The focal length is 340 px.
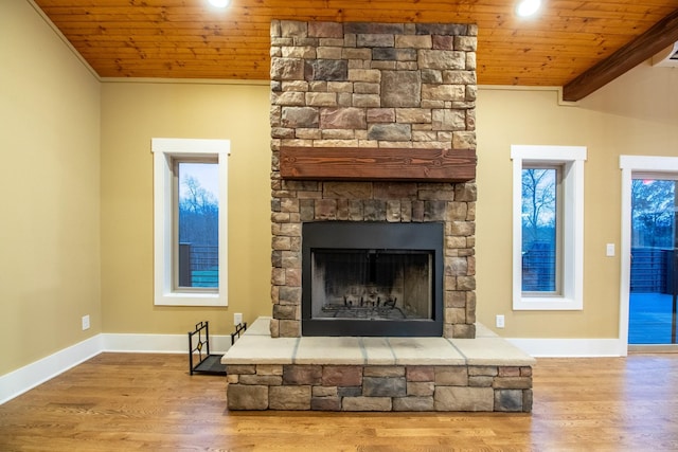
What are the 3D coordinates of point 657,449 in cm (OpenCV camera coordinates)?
(174, 122, 183)

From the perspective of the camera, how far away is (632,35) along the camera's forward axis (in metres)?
2.62

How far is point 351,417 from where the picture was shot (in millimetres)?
2096

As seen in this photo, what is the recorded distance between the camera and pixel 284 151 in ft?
7.56

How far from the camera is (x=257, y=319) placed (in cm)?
298

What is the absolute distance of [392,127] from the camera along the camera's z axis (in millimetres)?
2488

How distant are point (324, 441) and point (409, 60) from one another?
258 centimetres

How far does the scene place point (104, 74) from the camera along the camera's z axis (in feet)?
10.2

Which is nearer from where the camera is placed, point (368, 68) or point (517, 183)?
point (368, 68)

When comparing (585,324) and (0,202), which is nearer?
(0,202)

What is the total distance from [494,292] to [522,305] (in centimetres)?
29

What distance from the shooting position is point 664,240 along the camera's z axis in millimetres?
3359

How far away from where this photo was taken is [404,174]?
2.31 meters

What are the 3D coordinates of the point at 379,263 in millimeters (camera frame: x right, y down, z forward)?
(334, 303, 2754)

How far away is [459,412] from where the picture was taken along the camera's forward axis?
2.15 metres

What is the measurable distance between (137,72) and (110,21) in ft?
1.71

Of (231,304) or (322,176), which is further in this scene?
(231,304)

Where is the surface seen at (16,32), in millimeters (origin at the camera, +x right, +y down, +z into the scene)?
(-2264, -1361, 2363)

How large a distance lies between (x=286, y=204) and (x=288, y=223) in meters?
0.14

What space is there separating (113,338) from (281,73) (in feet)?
9.30

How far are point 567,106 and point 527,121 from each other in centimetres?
41
